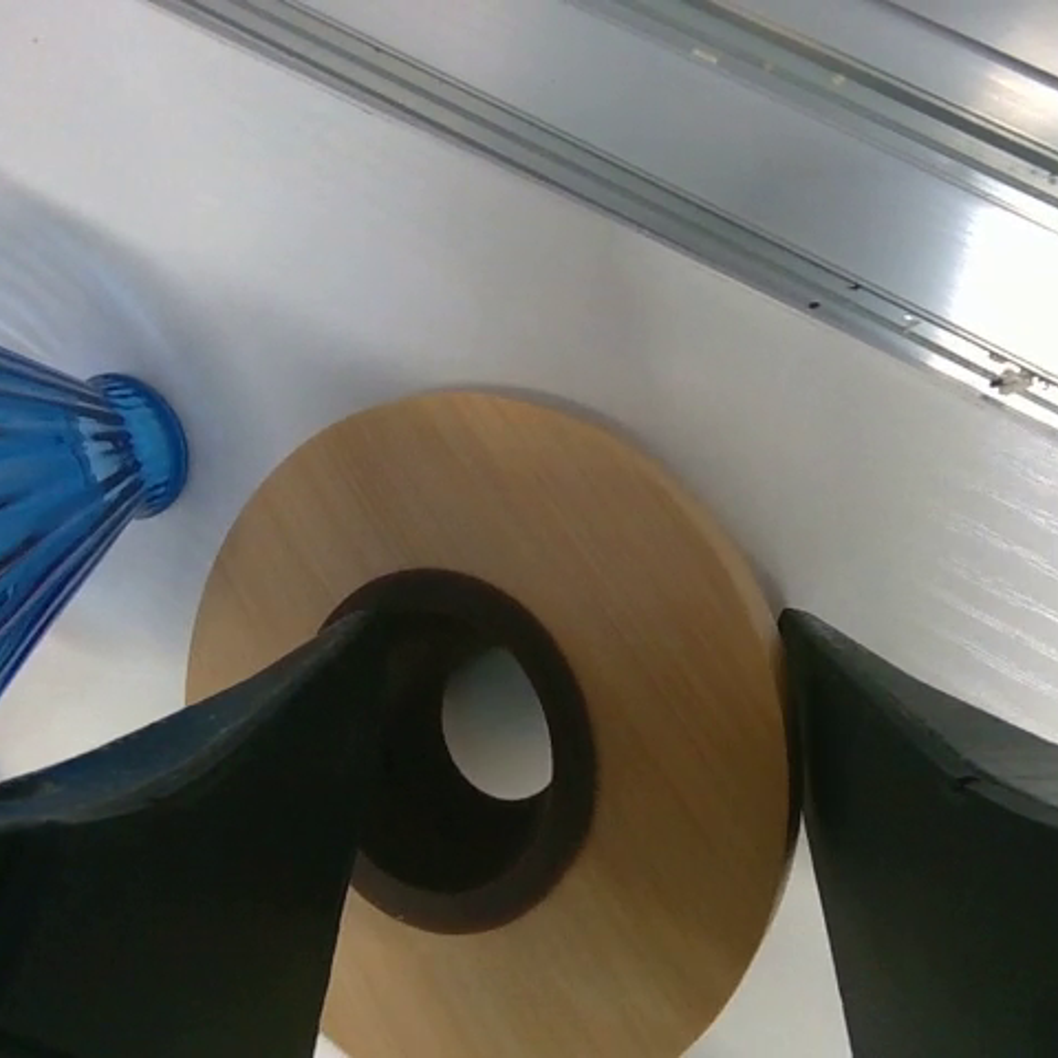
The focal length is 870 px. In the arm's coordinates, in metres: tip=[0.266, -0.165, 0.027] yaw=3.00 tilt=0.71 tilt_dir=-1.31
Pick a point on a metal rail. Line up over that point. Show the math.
Metal rail: at (929, 199)
Going straight down, the gripper lands at: (578, 632)
Gap right in the image ≈ 0.051 m
Gap up in the image ≈ 0.071 m
Image right, in the arm's axes = (cos(yaw), sin(yaw)) = (cos(3.00), sin(3.00)) = (-0.990, 0.141)
Image up, in the arm's axes = (-sin(yaw), cos(yaw)) = (-0.141, -0.990)
Move = gap right × image right + gap up × image up = 0.051 × (-0.990, 0.141) + 0.071 × (-0.141, -0.990) = (-0.061, -0.063) m
New position = tip + move = (0.266, -0.165) + (-0.061, -0.063) = (0.205, -0.228) m
Length of the move = √((-0.061)² + (-0.063)²) = 0.088 m
Lined up to begin with (within 0.02 m)? 0.088 ≥ 0.02, so no
